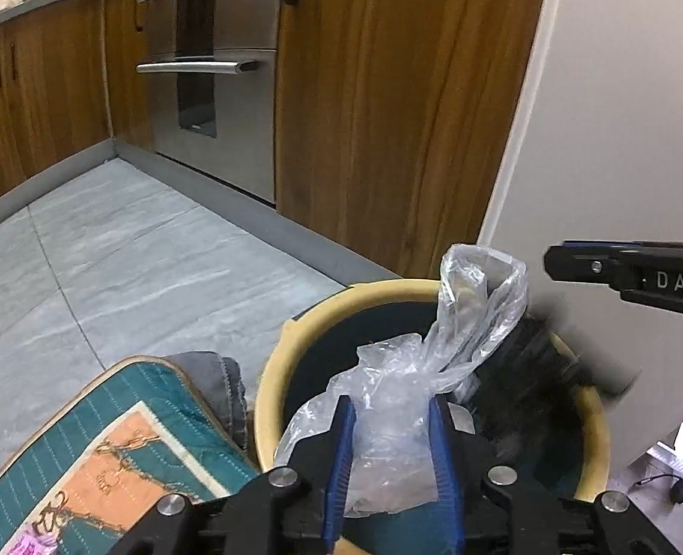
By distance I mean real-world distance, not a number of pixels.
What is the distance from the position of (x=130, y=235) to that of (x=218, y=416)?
0.731 m

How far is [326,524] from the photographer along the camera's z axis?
0.206 ft

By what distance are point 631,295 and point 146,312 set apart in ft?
2.408

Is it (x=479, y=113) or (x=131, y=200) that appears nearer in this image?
(x=479, y=113)

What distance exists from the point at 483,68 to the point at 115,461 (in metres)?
0.511

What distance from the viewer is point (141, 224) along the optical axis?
0.897 m

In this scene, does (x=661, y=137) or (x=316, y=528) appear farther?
(x=661, y=137)

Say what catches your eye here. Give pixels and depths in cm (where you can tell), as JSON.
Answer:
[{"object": "white panel", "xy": [604, 165], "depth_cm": 23.1}, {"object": "crumpled clear plastic bag", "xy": [394, 447]}, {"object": "black plastic bag", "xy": [526, 369]}]

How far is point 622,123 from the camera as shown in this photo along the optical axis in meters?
0.205

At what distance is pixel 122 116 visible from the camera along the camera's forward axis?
1.090 metres

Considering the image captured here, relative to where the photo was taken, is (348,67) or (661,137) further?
(348,67)

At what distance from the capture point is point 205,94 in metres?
0.713

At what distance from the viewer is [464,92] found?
38.4 centimetres

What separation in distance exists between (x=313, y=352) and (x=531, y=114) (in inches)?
10.37

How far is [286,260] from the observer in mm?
780

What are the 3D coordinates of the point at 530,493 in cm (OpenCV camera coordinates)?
(3.8, 4.4, 6.0)

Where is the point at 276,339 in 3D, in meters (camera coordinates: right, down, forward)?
(-0.111, 0.102, 0.615)

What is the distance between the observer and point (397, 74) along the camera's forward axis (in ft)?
1.404
